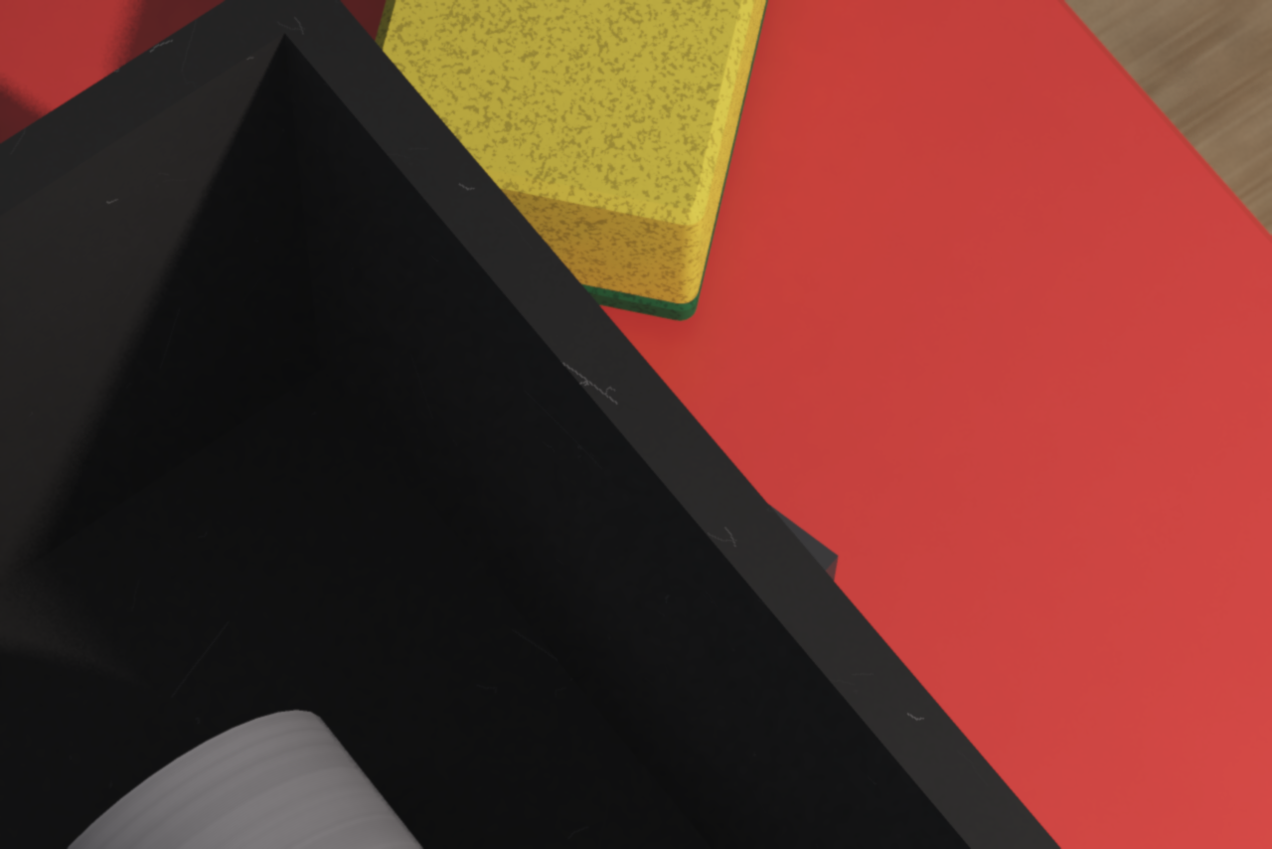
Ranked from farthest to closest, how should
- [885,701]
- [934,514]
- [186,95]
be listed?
[934,514], [186,95], [885,701]

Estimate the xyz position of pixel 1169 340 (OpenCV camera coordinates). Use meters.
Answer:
(0.094, -0.015, 0.737)

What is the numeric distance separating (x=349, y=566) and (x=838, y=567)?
8.4 cm

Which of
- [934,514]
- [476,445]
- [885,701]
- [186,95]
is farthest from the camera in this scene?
[934,514]

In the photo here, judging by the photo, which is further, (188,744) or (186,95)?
(188,744)

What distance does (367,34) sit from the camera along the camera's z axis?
24.47 inches

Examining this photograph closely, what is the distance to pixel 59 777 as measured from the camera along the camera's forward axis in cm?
69.5

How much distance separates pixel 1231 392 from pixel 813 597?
0.17 meters

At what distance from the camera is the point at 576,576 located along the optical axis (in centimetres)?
66.3

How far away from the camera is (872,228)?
0.74 meters

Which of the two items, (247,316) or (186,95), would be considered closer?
(186,95)

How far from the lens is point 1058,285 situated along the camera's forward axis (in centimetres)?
74.1

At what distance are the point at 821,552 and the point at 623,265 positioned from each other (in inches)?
2.45

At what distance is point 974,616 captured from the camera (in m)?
0.71

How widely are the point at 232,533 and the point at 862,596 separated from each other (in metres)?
0.11

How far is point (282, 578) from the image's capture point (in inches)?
27.99

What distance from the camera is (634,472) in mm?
601

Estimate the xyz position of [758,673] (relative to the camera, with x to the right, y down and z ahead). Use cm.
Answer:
(1.8, 3.6, 60.8)

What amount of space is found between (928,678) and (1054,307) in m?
0.07

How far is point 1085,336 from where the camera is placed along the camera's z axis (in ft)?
2.42

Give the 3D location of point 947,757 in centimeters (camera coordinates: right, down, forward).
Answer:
(4.3, 4.6, 57.6)
